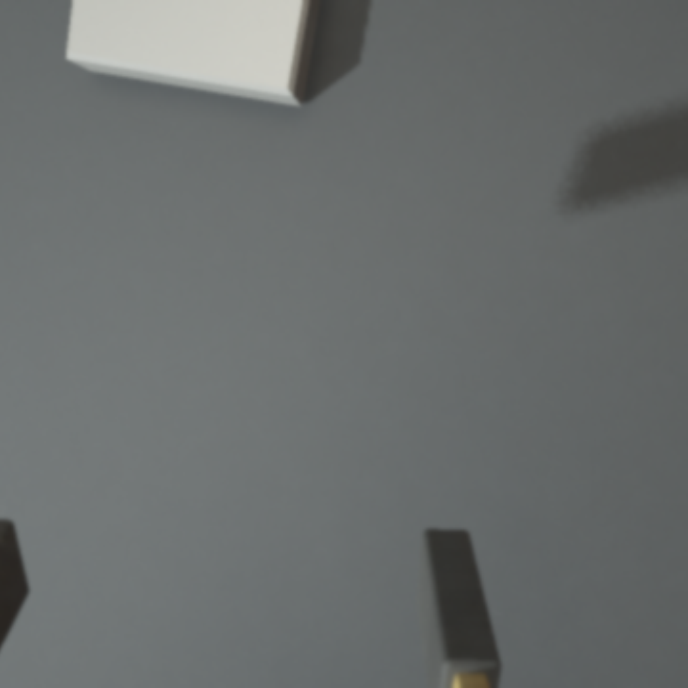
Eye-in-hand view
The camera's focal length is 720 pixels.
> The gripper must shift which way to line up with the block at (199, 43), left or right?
Left.
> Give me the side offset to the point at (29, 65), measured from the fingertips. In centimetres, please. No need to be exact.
Left: 7 cm.
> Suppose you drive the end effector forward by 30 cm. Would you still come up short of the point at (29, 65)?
No.
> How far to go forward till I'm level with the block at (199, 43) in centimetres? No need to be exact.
11 cm.
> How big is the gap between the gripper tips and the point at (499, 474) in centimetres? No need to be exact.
11 cm.
